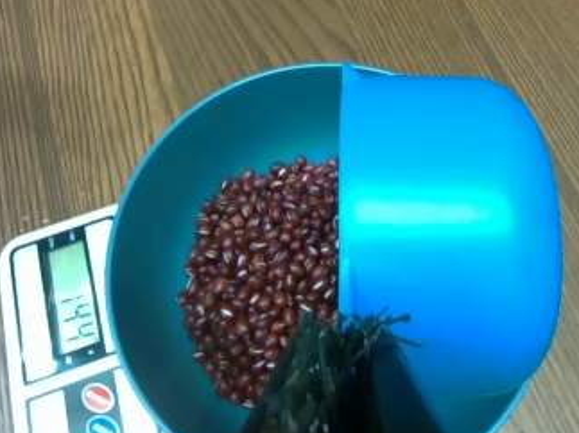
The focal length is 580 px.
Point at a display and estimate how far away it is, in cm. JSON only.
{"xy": [74, 314], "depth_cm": 28.1}
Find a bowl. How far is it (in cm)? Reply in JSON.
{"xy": [266, 120], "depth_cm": 27.2}
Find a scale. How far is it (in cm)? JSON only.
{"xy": [83, 421], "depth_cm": 25.9}
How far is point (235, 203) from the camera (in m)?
0.273
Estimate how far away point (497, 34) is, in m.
0.409
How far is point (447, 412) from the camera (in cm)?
22.6
